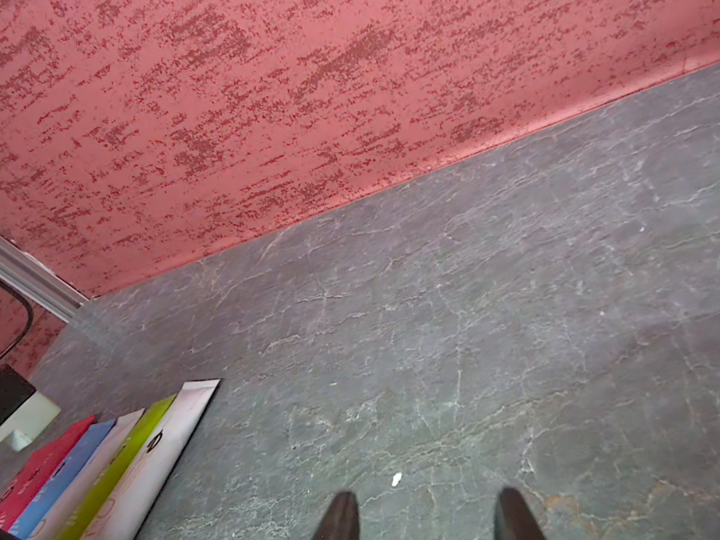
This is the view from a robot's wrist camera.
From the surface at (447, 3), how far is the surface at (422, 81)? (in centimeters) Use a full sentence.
In the real scene, the surface at (447, 3) and the surface at (422, 81) are separated by 6.9 centimeters, point to point.

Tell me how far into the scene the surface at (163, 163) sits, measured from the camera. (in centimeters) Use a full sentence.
The camera sees the surface at (163, 163) at a depth of 60.4 centimeters.

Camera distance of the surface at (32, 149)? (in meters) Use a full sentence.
Measured from the camera, the surface at (32, 149) is 0.652 meters away.

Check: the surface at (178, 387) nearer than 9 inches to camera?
No.

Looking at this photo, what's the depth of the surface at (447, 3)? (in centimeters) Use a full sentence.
The surface at (447, 3) lies at roughly 38.1 centimeters from the camera.

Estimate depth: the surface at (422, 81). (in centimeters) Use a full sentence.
In camera coordinates, the surface at (422, 81) has a depth of 43.5 centimeters.

